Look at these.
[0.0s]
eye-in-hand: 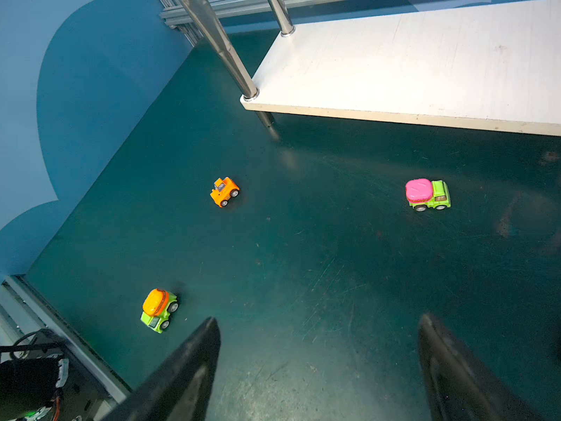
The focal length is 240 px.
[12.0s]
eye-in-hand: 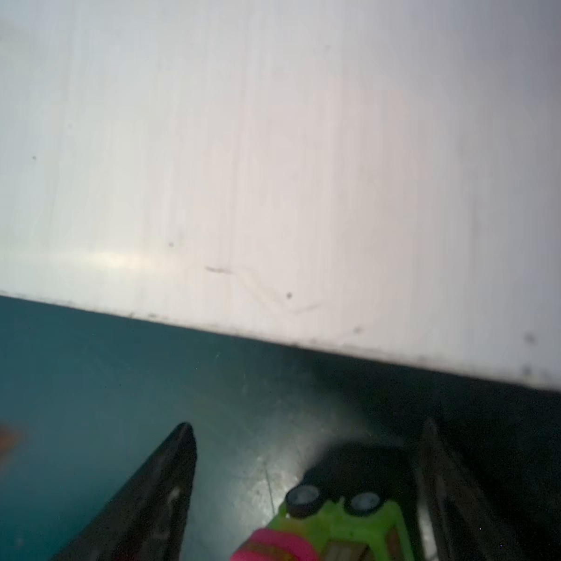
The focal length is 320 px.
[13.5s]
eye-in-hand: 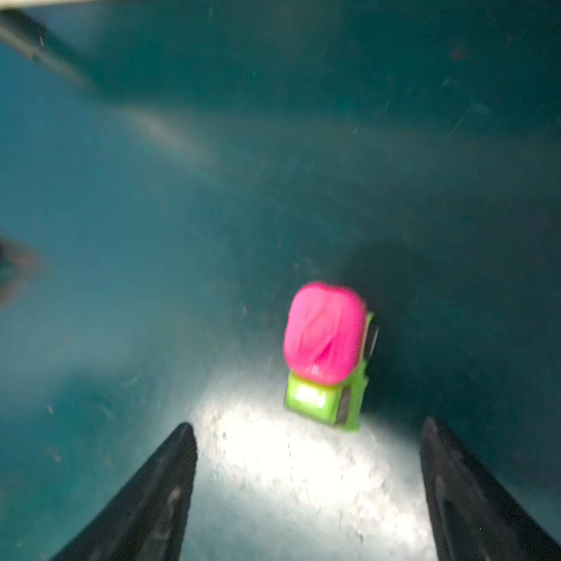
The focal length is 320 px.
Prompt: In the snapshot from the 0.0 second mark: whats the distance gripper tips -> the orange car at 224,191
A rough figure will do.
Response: 13 inches

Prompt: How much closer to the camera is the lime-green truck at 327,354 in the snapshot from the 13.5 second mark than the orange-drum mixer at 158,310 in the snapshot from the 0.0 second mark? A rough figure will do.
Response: 9 inches

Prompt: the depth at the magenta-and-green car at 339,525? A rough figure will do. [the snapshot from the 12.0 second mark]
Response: 4 inches

